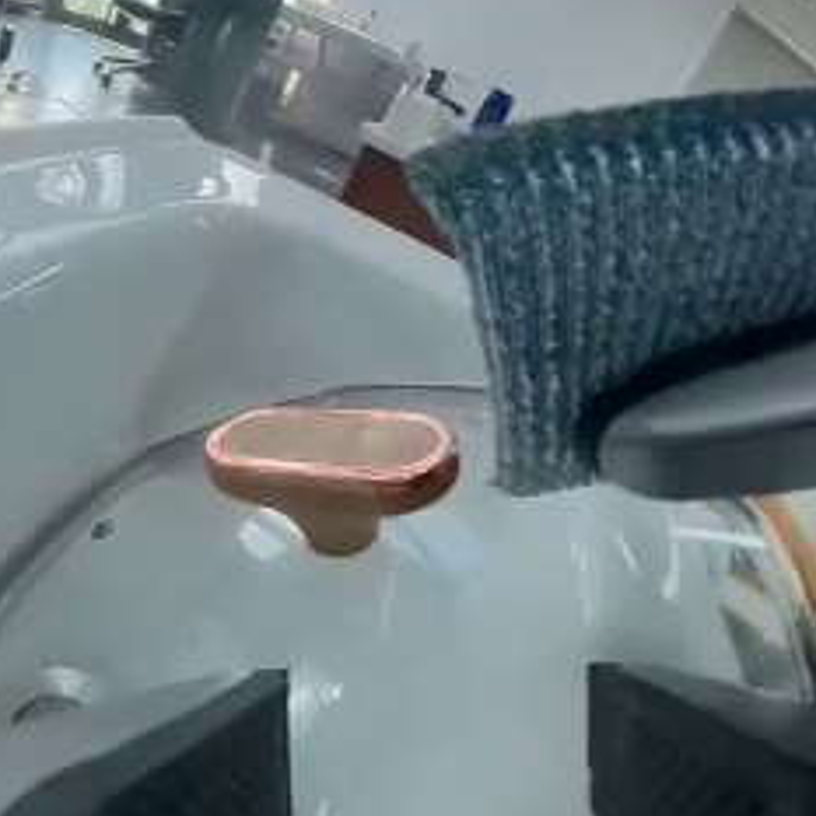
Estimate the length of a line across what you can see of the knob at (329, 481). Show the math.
Physical span ≈ 6.4 cm
Endpoints: (211, 481), (457, 481)
Apparent span = 457 - 211 = 246 px
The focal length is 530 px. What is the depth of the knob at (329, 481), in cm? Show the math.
Depth = focal length · physical span / apparent span = 530 · 6.4 / 246 = 13.8 cm
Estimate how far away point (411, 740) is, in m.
0.197
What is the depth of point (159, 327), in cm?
27.1
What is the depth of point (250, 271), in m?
0.309
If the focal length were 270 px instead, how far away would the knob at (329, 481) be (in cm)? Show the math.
Depth = focal length · physical span / apparent span = 270 · 6.4 / 246 = 7.0 cm
